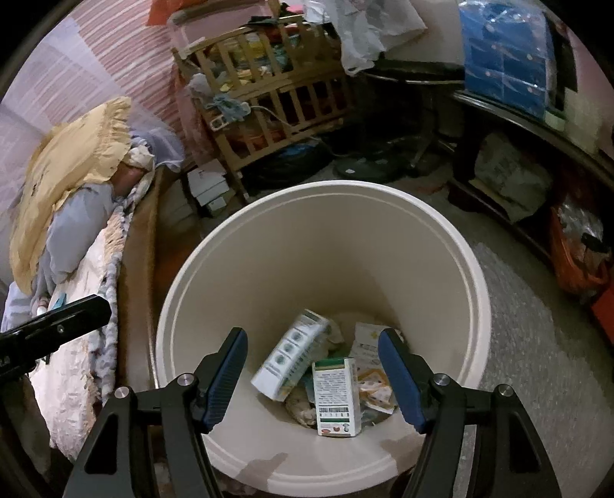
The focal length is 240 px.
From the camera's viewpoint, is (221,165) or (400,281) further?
(221,165)

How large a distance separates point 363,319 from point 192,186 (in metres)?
1.063

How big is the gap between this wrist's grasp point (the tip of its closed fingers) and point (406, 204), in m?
0.142

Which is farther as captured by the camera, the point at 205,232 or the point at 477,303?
the point at 205,232

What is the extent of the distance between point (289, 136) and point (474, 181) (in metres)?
0.800

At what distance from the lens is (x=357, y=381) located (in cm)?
29.3

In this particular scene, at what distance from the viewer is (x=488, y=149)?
515mm

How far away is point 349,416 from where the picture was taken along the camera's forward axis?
0.242m

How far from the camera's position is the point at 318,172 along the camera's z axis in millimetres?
1121

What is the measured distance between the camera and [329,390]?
0.861ft

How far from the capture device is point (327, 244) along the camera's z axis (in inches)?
11.10

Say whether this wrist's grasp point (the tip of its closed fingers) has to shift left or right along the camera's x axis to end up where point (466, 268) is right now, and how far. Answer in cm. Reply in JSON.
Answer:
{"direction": "right", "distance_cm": 11.0}

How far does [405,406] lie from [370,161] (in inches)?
44.18

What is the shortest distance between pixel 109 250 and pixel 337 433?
0.444m

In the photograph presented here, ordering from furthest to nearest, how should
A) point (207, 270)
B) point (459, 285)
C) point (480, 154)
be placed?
point (480, 154) > point (207, 270) > point (459, 285)

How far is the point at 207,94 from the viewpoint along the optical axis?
659 mm

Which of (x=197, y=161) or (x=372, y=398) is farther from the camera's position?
(x=197, y=161)

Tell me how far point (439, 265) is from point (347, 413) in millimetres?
197

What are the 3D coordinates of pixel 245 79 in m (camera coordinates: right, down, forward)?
(-0.257, -0.779, 0.703)

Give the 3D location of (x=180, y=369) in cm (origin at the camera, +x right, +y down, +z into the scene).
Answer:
(-11.0, 8.5, 17.0)

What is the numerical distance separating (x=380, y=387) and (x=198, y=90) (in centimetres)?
103.3

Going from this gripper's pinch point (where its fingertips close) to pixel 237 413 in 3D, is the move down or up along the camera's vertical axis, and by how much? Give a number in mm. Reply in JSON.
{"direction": "down", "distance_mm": 107}

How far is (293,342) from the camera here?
27.6 centimetres

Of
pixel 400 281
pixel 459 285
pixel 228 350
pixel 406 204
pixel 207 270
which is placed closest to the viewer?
pixel 228 350

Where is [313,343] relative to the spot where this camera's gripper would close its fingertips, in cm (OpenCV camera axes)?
(0.5, 5.0, 14.7)

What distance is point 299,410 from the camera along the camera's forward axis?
265 millimetres

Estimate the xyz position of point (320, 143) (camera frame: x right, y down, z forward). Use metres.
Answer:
(0.057, -0.615, 1.017)
